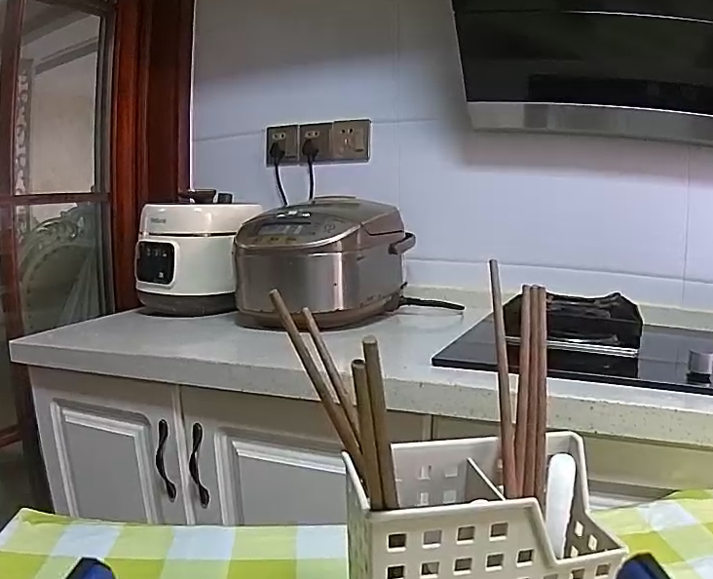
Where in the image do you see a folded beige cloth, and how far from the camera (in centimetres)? No folded beige cloth in view, so I can't say.
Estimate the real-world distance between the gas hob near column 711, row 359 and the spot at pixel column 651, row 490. around 18.2 centimetres
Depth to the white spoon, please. around 32.6 centimetres
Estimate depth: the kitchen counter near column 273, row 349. around 86.2 centimetres
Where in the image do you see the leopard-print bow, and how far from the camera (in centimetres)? I can't see the leopard-print bow here.
